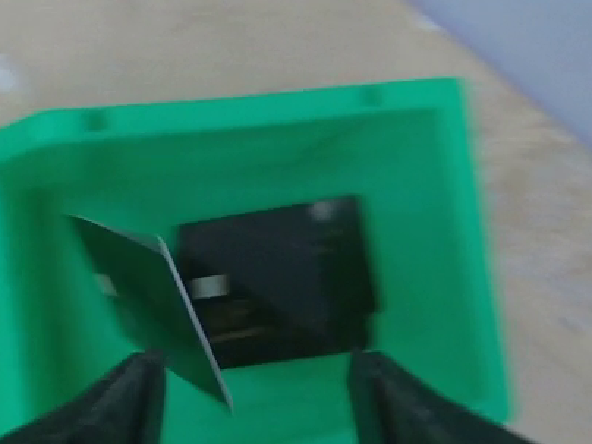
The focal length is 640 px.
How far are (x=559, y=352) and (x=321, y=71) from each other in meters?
0.180

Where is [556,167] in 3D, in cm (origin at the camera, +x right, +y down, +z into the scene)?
(13.0, -2.7, 32.4)

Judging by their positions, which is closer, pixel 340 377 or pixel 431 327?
pixel 431 327

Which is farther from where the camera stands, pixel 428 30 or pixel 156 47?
pixel 428 30

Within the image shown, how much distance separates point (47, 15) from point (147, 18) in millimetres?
41

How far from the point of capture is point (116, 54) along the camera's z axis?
0.265 metres

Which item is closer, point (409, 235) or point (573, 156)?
point (409, 235)

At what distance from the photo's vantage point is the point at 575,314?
0.322 metres

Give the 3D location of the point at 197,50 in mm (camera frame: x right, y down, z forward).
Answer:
(-43, -74, 275)

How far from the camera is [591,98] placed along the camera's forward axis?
0.300 m

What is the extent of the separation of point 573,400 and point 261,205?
0.185m

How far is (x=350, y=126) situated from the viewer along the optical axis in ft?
0.758

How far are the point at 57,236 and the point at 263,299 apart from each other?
8.9cm

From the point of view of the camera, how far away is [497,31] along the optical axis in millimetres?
295

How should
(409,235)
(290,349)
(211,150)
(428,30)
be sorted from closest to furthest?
(211,150), (409,235), (290,349), (428,30)

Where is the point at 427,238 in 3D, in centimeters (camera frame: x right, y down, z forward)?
(4.8, 0.6, 23.7)

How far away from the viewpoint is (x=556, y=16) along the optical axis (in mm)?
269

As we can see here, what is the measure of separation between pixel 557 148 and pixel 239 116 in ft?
0.641

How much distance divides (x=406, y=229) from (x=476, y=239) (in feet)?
0.124

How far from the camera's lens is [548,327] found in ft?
1.043

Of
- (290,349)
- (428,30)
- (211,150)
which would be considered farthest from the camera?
(428,30)

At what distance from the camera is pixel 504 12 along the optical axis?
0.282 m

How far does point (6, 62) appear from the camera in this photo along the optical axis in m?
0.252
